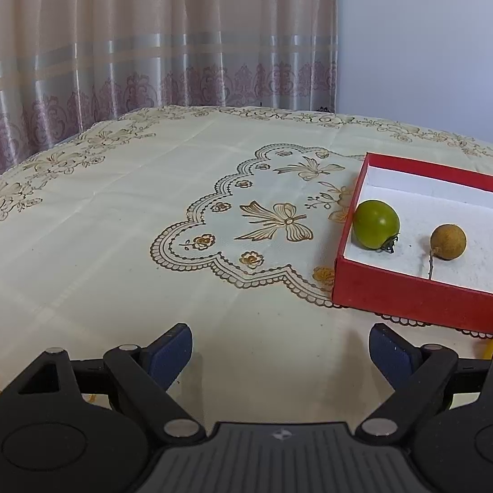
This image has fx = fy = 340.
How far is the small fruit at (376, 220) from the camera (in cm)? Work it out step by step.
True size ≈ 3.5 cm
Edge pixels: (371, 248), (380, 200)
Apparent size = √((380 − 371)² + (248 − 200)²) = 49 px
Depth = focal length × true size ÷ apparent size = 340 × 3.5 ÷ 49 = 24.3 cm
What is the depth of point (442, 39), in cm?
93.2
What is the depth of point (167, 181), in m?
0.346
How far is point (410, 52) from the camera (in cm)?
102.5
